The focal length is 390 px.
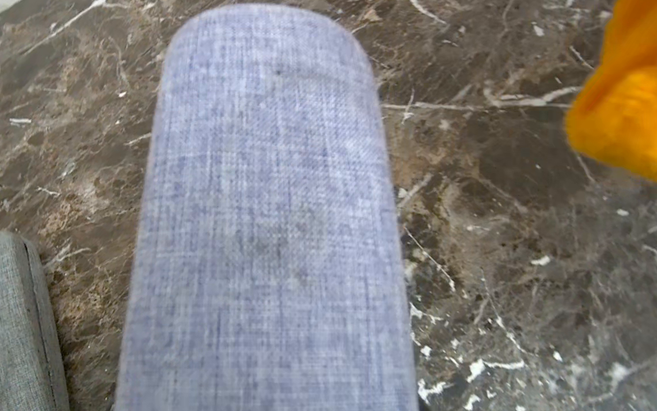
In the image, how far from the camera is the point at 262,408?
2.61 inches

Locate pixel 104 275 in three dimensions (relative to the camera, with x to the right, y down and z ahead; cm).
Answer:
(-16.1, 4.7, 25.6)

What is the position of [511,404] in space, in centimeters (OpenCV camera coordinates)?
(9.1, 9.5, 21.8)

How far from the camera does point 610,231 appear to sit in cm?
25.7

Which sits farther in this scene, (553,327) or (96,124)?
(96,124)

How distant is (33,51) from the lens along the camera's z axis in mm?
368

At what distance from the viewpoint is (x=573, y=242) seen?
10.04 inches

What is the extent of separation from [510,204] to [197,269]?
0.786ft

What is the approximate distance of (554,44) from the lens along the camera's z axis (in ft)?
1.06

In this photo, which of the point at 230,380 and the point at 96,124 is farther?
the point at 96,124

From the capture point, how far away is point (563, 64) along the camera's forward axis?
315 mm

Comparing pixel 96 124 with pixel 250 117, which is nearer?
pixel 250 117

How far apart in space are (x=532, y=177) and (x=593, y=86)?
141mm

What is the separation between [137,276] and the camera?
0.236 feet

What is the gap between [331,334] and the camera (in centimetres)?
7.5

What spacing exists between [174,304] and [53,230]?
278mm

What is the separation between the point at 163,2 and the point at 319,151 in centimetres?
39.5

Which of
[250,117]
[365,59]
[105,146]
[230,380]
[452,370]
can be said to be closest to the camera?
[230,380]

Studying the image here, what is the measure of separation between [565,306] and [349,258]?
0.671 ft

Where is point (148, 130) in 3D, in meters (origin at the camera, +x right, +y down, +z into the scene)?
(-0.156, -0.060, 0.311)

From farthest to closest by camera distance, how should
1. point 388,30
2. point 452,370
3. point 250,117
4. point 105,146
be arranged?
point 388,30
point 105,146
point 452,370
point 250,117

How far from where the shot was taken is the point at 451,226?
0.860ft
